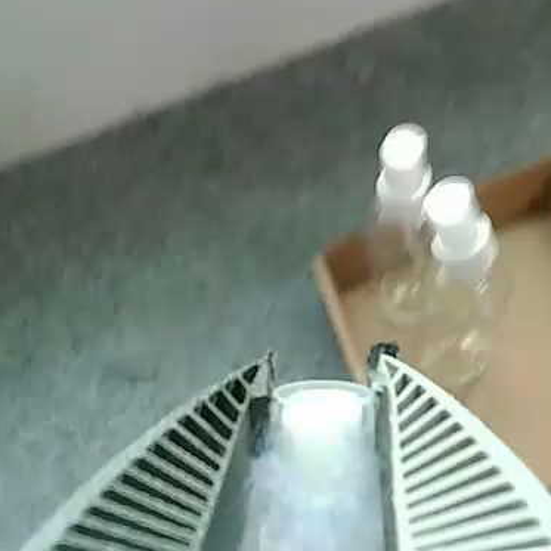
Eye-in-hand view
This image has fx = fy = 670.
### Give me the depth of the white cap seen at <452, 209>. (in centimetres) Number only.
25.3

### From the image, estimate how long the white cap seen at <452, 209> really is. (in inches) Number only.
1.1

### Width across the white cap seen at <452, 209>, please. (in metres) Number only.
0.019

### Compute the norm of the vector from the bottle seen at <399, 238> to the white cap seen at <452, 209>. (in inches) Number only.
2.4

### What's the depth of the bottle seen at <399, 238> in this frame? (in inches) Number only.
12.3

